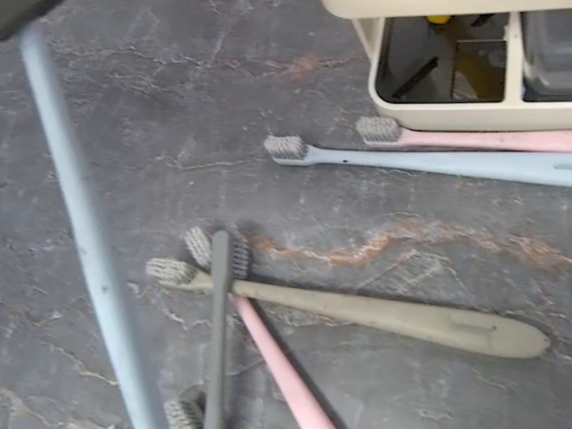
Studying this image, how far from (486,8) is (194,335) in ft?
0.636

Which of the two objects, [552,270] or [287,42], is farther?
[287,42]

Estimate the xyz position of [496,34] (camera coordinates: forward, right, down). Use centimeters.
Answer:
(25.2, 10.5, -8.5)

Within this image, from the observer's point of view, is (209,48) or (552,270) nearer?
(552,270)

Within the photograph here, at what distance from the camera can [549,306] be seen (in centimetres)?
21.4

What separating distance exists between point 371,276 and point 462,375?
59 millimetres

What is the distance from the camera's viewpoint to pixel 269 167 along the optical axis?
300 mm

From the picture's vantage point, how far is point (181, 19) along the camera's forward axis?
370 mm

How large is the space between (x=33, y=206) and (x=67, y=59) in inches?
3.87

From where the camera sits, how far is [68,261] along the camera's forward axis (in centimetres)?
33.3

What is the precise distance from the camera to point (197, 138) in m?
0.328

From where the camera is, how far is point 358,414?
234 millimetres

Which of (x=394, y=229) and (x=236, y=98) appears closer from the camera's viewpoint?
(x=394, y=229)

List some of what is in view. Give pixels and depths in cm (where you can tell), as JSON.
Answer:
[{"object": "light-blue toothbrush", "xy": [83, 189]}, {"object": "blue toothbrush", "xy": [468, 164], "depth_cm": 24.4}]

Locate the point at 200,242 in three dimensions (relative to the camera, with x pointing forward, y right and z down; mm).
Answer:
(279, -37, 12)

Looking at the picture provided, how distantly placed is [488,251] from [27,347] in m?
0.238

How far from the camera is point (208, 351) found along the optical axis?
0.276 m

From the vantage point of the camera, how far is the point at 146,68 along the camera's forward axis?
0.365 metres
